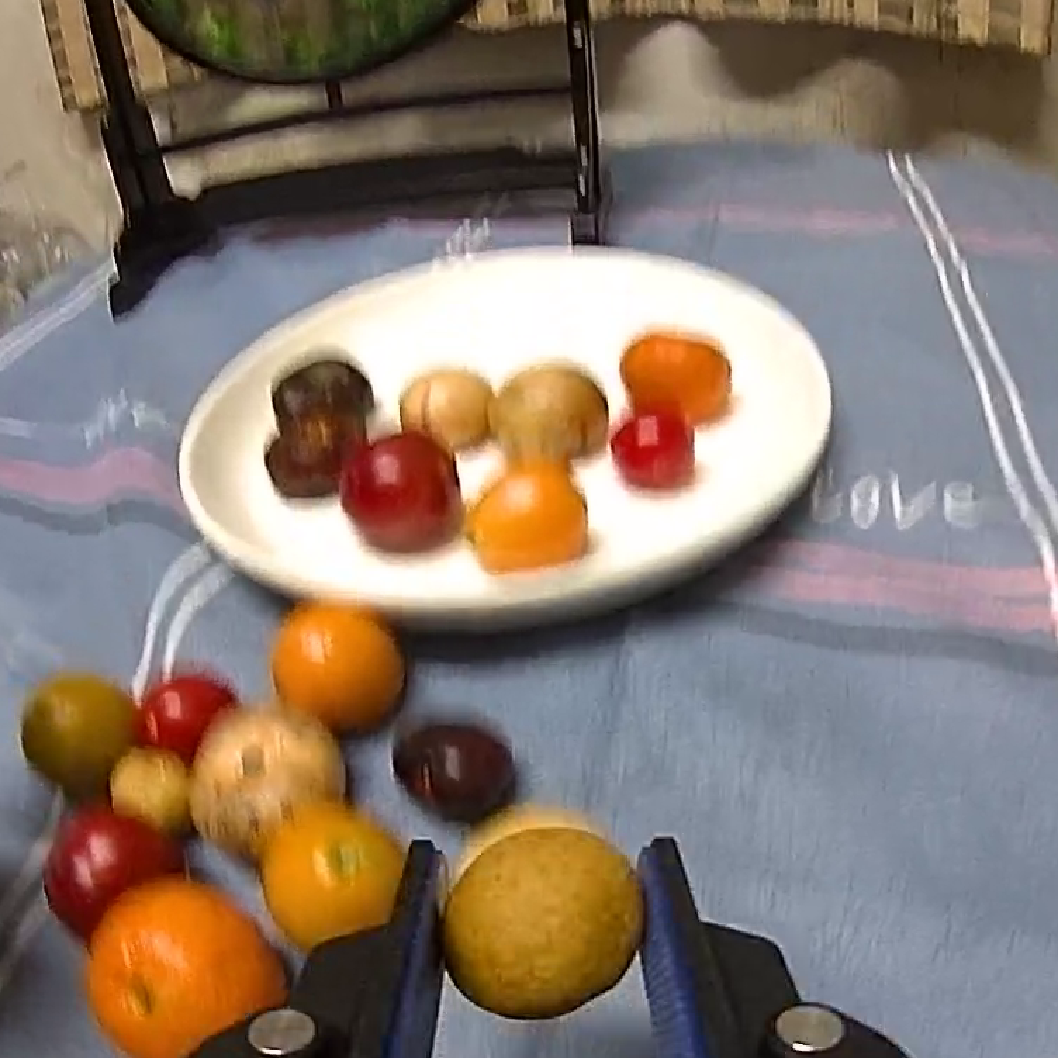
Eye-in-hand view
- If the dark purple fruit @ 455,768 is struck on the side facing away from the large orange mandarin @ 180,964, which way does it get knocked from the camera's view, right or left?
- left
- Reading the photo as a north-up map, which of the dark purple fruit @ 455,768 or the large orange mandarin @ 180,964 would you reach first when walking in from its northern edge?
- the dark purple fruit
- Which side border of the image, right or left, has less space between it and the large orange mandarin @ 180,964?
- left
